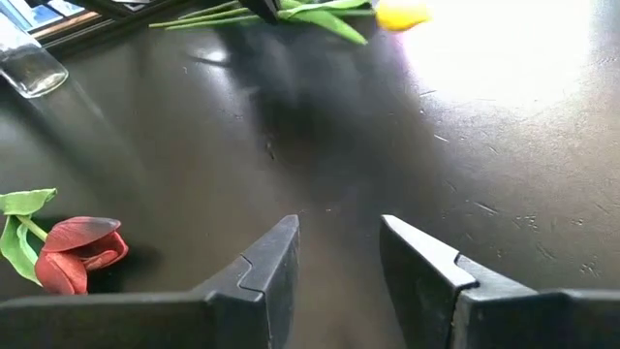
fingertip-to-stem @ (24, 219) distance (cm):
24.5
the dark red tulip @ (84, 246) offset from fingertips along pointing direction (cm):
6.2
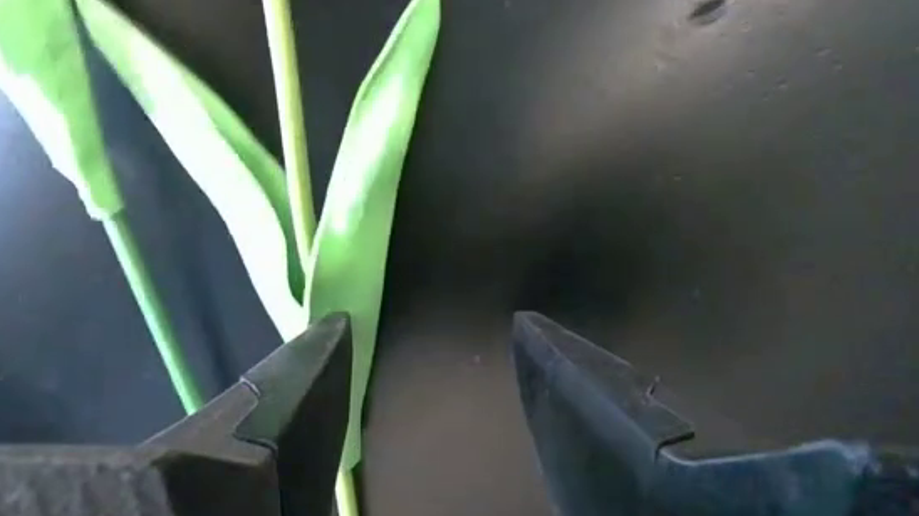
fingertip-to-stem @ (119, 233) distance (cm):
7.7
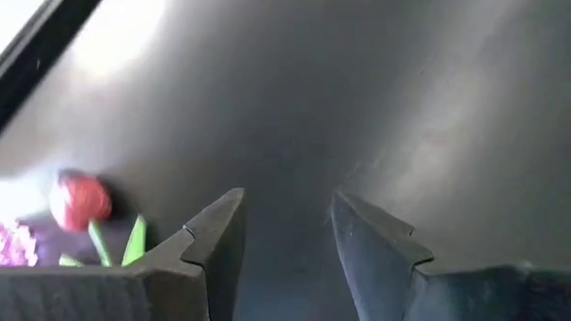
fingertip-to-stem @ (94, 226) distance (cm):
16.5
